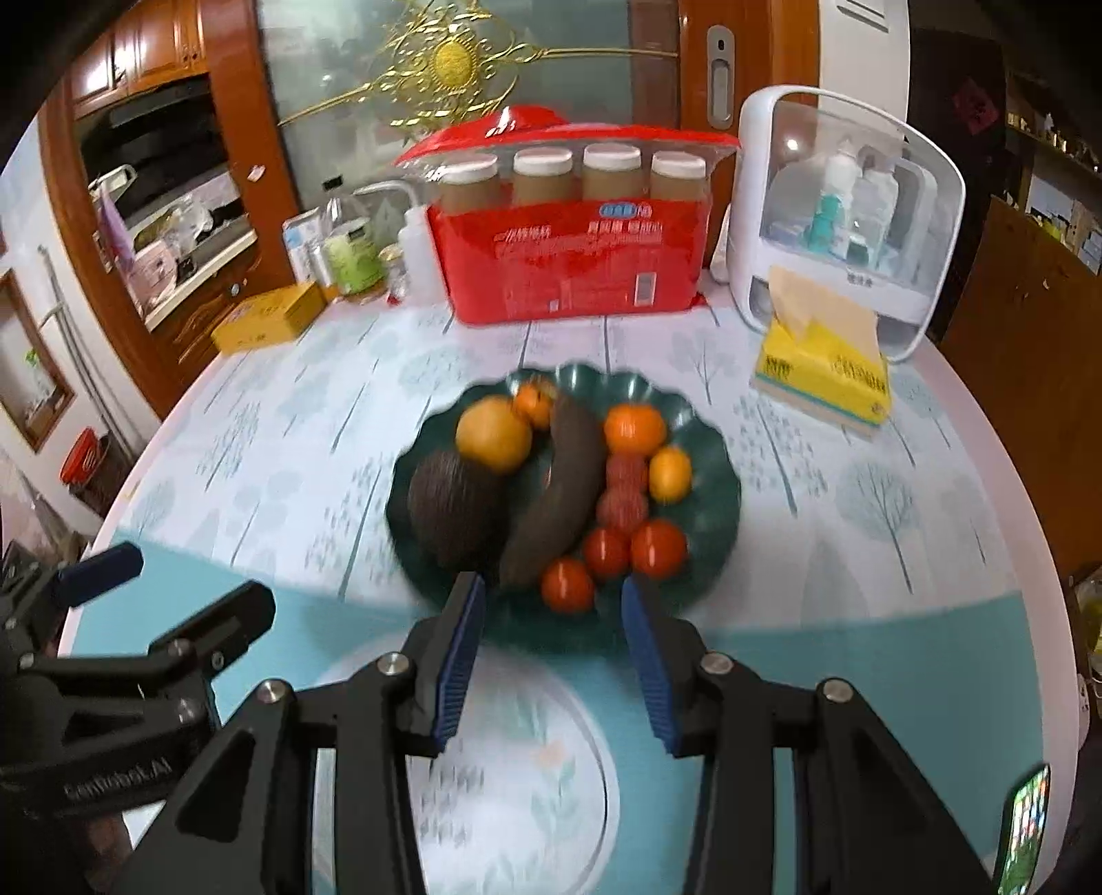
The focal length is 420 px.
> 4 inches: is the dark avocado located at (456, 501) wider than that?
No.
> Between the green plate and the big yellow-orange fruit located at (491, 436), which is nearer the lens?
The green plate.
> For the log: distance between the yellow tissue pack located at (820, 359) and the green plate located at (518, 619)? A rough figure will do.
13 inches.
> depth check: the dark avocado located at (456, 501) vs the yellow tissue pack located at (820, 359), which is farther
The yellow tissue pack.
